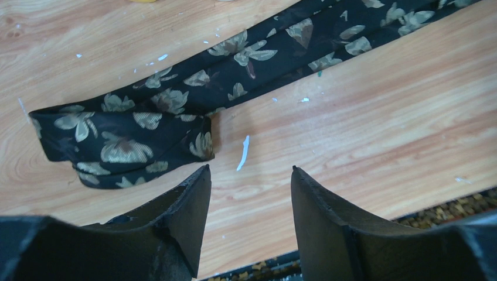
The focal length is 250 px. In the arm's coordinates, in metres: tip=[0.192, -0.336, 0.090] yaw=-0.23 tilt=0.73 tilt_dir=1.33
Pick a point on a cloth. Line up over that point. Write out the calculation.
Cloth: pixel (130, 134)
Spot straight below the gripper: (250, 147)
Offset right in the image ≈ -0.085 m
Offset up in the image ≈ 0.017 m
Image right, in the arm's axes = (cos(yaw), sin(yaw)) = (cos(-0.23), sin(-0.23)) = (0.974, -0.228)
Image up, in the arm's axes = (-sin(yaw), cos(yaw)) = (0.228, 0.974)
Move = offset right · image right + offset up · image up = -0.085 · (0.974, -0.228) + 0.017 · (0.228, 0.974) = (-0.079, 0.036) m
New position = tip + move = (0.192, -0.336) + (-0.079, 0.036) = (0.113, -0.300) m
Distance to move = √((-0.079)² + 0.036²) = 0.087 m
Lined up already (within 0.02 m)? 0.087 ≥ 0.02, so no
